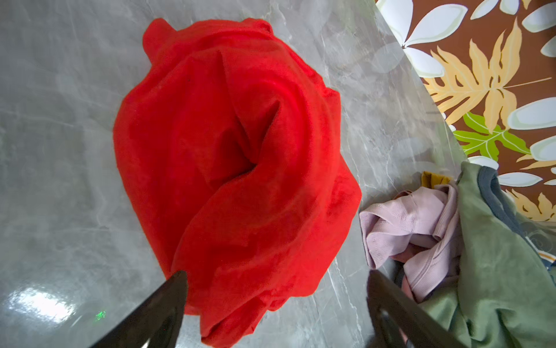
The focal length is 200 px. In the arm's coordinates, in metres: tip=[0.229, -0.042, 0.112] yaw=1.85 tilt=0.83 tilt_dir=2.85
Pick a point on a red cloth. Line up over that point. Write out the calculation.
Red cloth: pixel (205, 139)
Where the gripper would land: (250, 270)
Offset right in the image ~ -0.029 m
Offset up in the image ~ 0.078 m
Image right, in the arm's axes = (cos(yaw), sin(yaw)) = (cos(1.85), sin(1.85)) = (-0.276, 0.961)
Image up, in the arm's axes = (-sin(yaw), cos(yaw)) = (-0.961, -0.276)
Move = offset right * image right + offset up * image up = -0.029 * (-0.276, 0.961) + 0.078 * (-0.961, -0.276) = (-0.067, -0.049) m
Target = tip + move = (0.229, -0.042) + (-0.067, -0.049) = (0.162, -0.091) m
Length of the move = sqrt((-0.067)**2 + (-0.049)**2) = 0.083 m
Lined up already (within 0.02 m)? 0.083 >= 0.02, so no
